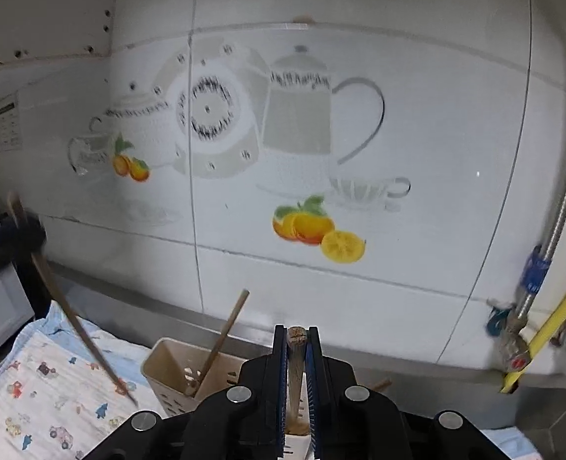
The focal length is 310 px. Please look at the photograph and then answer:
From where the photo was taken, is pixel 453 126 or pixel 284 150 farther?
pixel 284 150

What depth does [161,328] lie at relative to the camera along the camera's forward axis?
0.41 meters

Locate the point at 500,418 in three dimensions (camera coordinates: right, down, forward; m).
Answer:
(0.340, 0.284, 0.315)

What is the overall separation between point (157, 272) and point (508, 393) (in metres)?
0.54

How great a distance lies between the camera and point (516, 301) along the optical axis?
268mm

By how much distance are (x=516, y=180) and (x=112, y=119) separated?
1.489 ft

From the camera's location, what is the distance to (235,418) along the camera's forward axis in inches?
2.61

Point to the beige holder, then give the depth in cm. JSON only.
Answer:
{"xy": [173, 377], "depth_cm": 32.8}

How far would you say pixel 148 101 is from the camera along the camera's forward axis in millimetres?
302

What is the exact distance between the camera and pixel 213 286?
1.261ft

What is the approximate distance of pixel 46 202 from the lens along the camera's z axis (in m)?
0.43

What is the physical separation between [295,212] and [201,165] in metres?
0.11

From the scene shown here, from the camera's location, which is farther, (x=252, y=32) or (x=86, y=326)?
(x=86, y=326)

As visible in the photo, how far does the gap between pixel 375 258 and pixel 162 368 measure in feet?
0.89

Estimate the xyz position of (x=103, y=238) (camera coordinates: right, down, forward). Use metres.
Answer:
(-0.276, 0.007, 0.414)

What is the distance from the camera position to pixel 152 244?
0.39 metres

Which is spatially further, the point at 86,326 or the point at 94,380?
the point at 86,326

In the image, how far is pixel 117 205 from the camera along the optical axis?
37.7 centimetres
